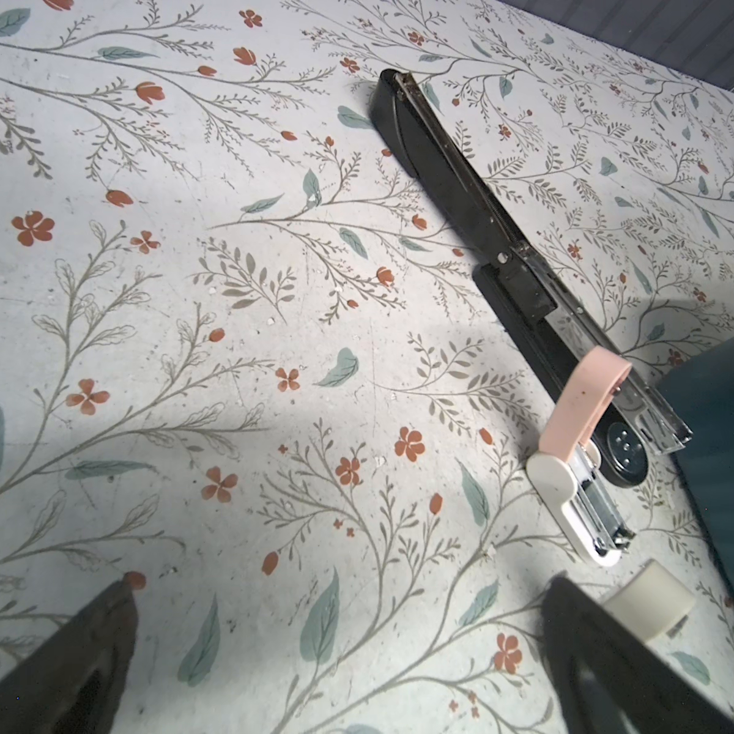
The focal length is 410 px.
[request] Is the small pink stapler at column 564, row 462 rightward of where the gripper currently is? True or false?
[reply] True
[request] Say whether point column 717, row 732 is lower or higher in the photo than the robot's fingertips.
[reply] Lower
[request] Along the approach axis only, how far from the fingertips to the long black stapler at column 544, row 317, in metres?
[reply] Approximately 0.170 metres
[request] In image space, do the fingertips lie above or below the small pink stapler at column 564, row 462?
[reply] Below
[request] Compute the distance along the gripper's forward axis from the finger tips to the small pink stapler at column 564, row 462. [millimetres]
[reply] Approximately 100 millimetres
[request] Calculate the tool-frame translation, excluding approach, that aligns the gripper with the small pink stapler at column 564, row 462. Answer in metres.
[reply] Right 0.114 metres; down 0.044 metres
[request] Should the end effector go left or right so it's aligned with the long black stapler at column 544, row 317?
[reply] Right
